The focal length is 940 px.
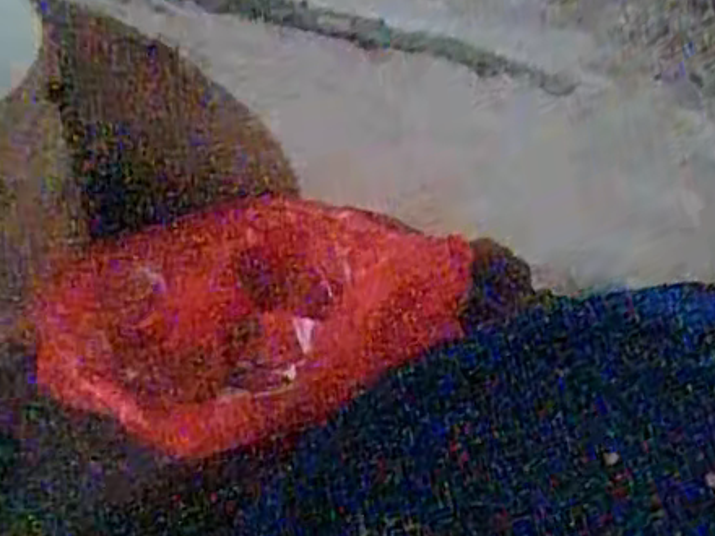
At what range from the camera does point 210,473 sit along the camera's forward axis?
0.56m

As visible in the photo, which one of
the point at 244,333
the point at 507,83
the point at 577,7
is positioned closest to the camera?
the point at 577,7

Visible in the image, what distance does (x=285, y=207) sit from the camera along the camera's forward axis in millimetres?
638

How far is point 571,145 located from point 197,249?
253mm

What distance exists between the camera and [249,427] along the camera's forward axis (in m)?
0.58

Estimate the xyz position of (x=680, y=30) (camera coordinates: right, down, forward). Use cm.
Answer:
(18.0, -13.3, 52.2)

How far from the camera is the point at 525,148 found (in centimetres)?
61.7

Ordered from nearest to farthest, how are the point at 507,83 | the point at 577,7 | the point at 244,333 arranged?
the point at 577,7
the point at 507,83
the point at 244,333

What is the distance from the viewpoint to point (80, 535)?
53.5 cm

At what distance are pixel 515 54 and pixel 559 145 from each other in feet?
0.24

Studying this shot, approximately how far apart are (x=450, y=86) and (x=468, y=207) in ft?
0.32

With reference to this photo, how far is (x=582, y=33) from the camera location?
1.774 ft

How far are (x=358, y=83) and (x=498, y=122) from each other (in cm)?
9.8

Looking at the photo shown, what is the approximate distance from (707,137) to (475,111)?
146 millimetres

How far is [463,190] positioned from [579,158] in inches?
3.43

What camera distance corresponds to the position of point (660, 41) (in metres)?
0.53

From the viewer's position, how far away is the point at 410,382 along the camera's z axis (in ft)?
1.82

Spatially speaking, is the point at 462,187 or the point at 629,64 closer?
the point at 629,64

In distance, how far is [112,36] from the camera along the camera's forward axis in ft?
2.00

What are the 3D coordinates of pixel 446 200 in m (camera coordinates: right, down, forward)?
(0.064, -0.048, 0.672)

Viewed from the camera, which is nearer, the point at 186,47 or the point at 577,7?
the point at 577,7

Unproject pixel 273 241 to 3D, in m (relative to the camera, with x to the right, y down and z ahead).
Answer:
(-0.057, -0.018, 0.642)
